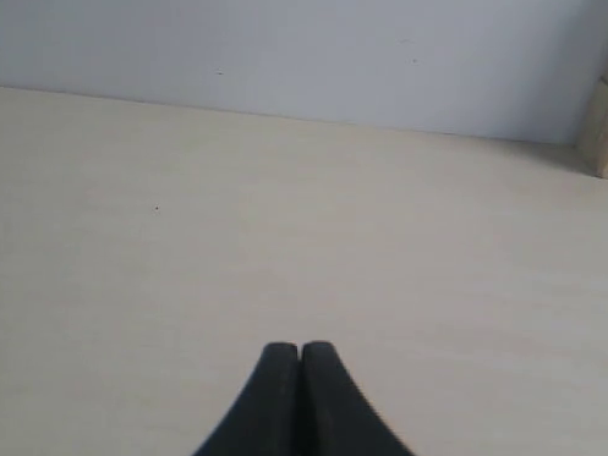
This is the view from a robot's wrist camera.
Going by depth from the camera, is the surface at 218,401 the nearer one relative to the surface at 253,263?
=> Yes
Measure the straight-line distance from the surface at 253,263 to the surface at 248,89.
=> 26.1 cm
Distance from the surface at 291,102 to the surface at 218,401?
=> 38.1 cm
What's the camera's distance to the surface at 382,308?
=> 40.6 cm
am i right that the surface at 248,89 is further from camera than the surface at 461,251
=> Yes
